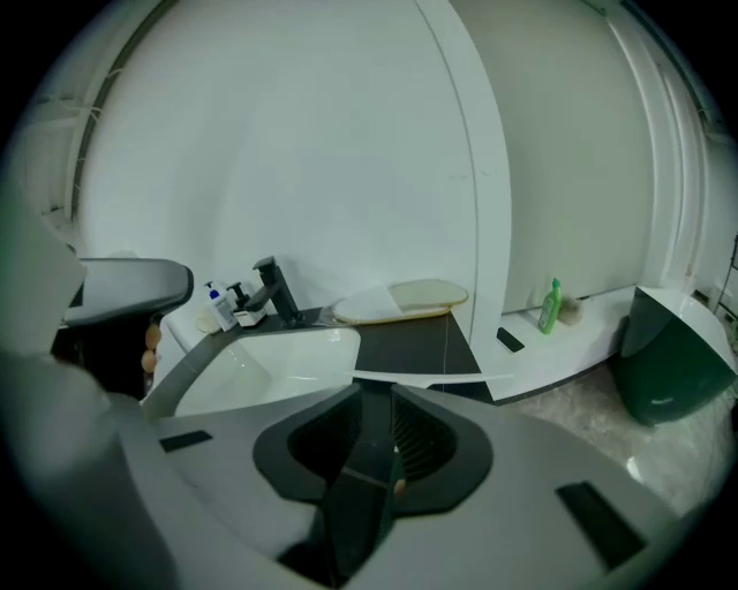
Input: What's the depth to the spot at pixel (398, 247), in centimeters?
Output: 39.3 cm
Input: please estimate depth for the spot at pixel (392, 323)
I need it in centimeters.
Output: 35.0 cm
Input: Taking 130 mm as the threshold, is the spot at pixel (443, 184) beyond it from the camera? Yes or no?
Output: yes
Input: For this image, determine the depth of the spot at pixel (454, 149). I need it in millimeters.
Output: 277 mm
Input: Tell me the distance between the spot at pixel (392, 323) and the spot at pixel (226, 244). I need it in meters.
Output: 0.524 m
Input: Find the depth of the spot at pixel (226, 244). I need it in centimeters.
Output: 42.0 cm
